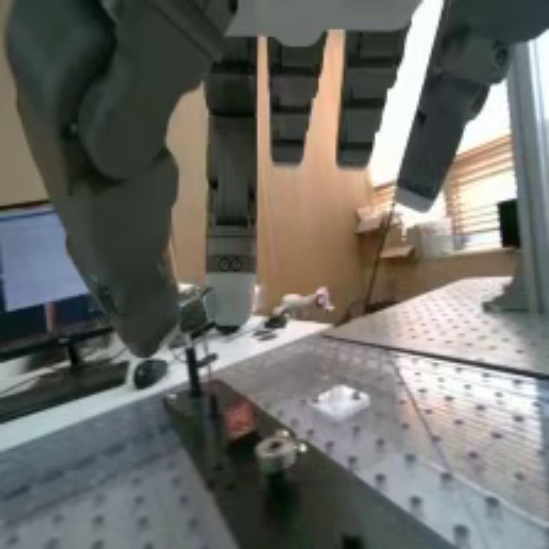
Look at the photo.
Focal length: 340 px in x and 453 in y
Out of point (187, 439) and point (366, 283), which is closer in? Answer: Point (187, 439)
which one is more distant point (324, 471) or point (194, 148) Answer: Point (194, 148)
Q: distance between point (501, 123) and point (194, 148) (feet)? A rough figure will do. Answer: 8 feet
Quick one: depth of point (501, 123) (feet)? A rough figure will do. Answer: 8 feet
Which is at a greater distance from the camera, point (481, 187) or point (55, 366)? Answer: Point (481, 187)
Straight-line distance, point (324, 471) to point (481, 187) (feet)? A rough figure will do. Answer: 10 feet
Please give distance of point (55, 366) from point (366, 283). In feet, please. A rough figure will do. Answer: 9 feet
